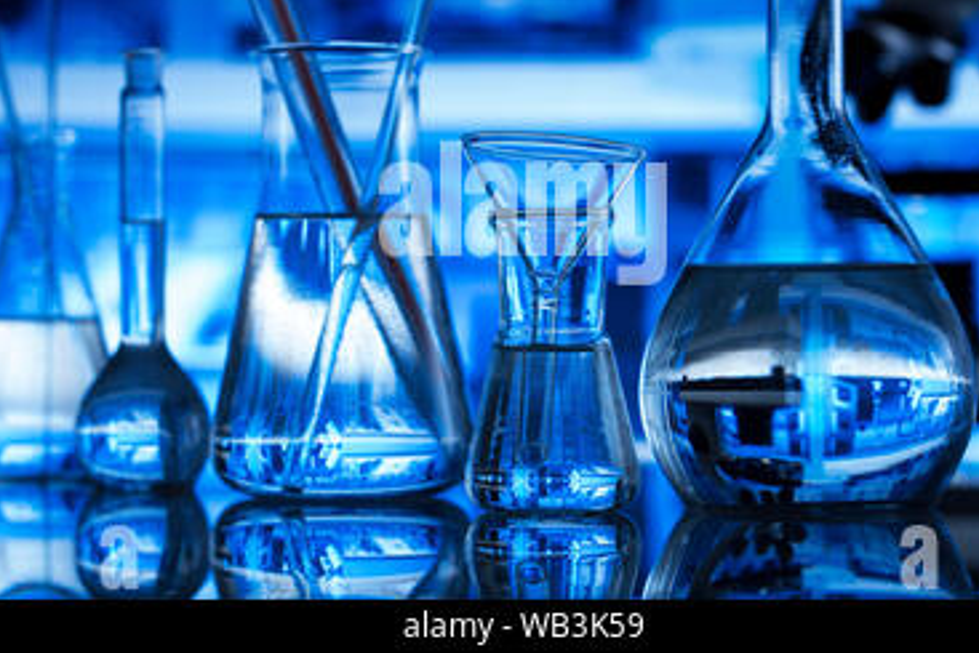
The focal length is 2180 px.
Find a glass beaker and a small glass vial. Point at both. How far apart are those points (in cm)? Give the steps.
Glass beaker: at (374, 350), depth ≈ 67.8 cm
Small glass vial: at (142, 369), depth ≈ 71.4 cm
Gap across the image ≈ 7.9 cm
Depth gap = 71.4 − 67.8 = 3.6 cm
Distance = √(gap across the image² + depth gap²) = √(7.9² + 3.6²) = 8.7 cm
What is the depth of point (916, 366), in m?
0.62
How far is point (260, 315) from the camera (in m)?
0.69
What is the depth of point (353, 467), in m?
0.67
